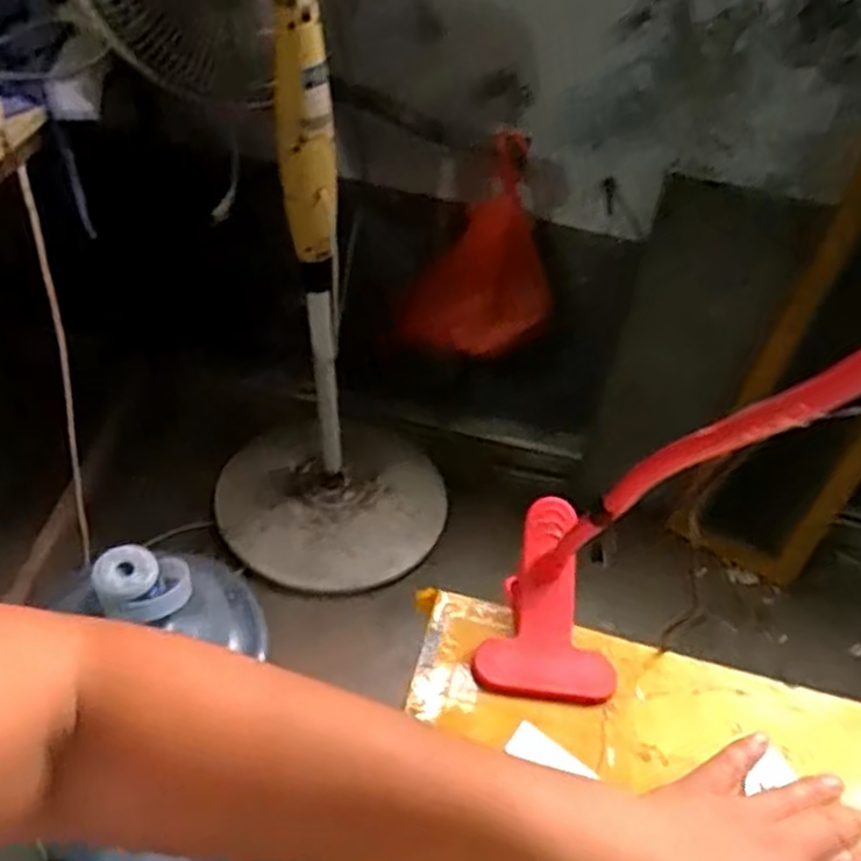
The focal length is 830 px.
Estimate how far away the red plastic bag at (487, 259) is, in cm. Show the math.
Opposite edges: (523, 135), (408, 343)
Physical span ≈ 39.0 cm
Span in pixels = √((523 − 408)² + (343 − 135)²) = 238 px
Distance = focal length × physical span ÷ span in pixels = 830 × 39.0 ÷ 238 = 136.0 cm
